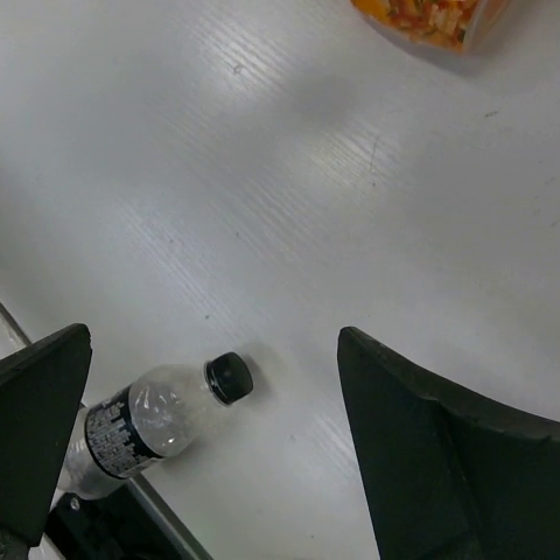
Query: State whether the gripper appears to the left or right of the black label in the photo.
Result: right
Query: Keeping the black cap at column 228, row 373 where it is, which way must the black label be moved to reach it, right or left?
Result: right
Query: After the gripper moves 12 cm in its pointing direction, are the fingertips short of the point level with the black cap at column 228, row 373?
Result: No
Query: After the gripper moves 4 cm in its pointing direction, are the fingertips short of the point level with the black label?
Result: No
